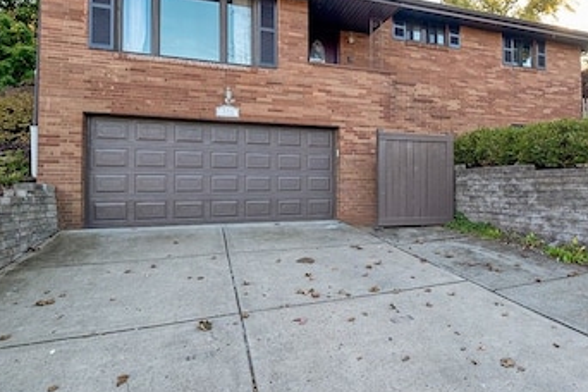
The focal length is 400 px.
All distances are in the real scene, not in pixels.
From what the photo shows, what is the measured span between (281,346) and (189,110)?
19.1 ft

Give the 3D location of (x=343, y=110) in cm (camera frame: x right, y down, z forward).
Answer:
(121, -194, 876)

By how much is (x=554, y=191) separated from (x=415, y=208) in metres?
2.86

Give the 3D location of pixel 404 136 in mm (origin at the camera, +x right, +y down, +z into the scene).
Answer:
(2469, -1298, 8193)

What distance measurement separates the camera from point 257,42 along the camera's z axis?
8.41 m

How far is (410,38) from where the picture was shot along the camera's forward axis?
10.4 m

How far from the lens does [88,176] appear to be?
7915mm

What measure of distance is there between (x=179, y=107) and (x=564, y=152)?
22.8 ft

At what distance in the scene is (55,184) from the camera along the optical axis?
7606 millimetres

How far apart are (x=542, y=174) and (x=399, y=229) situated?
297cm

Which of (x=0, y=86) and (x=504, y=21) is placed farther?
(x=0, y=86)

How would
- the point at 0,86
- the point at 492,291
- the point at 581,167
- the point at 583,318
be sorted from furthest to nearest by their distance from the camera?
the point at 0,86, the point at 581,167, the point at 492,291, the point at 583,318

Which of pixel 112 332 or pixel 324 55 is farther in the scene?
pixel 324 55

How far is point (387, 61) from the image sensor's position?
10.2 metres

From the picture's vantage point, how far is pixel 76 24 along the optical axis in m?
7.76

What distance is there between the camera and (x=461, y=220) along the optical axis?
26.5 ft

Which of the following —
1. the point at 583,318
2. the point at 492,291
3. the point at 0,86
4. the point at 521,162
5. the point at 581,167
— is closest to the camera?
the point at 583,318

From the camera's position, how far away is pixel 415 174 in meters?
8.24

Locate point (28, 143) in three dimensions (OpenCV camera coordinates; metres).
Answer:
(-5.19, -1.12, 9.05)

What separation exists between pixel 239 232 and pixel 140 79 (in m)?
3.42

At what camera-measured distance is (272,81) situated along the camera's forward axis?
838cm

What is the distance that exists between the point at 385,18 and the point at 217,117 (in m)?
4.96

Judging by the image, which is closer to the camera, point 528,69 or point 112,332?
point 112,332
